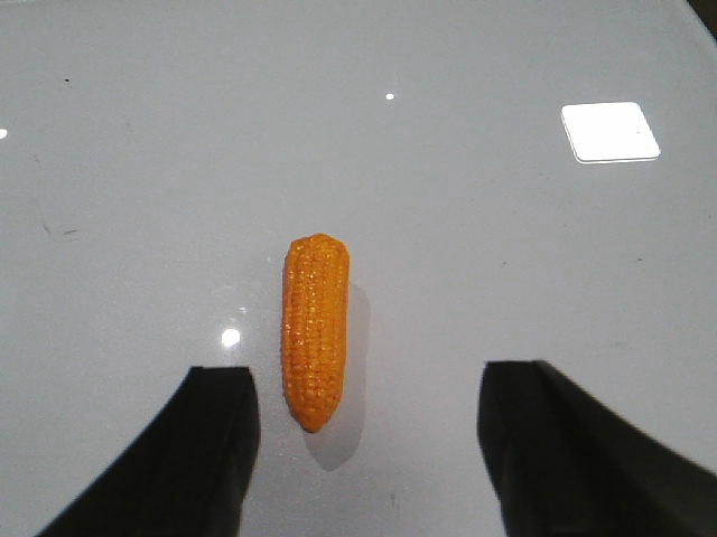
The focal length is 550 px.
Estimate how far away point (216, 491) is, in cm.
8.2
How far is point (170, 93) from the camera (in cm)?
55.6
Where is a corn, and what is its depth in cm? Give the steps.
Position in the image: (317, 257)
Opposite edges: (310, 432), (317, 234)
Size in the image = sqrt((317 - 310)^2 + (432 - 234)^2) = 198 px
Physical size: about 13.4 cm
Depth = focal length * physical size / size in the image = 550 * 13.4 / 198 = 37.2 cm
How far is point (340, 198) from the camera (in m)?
0.462
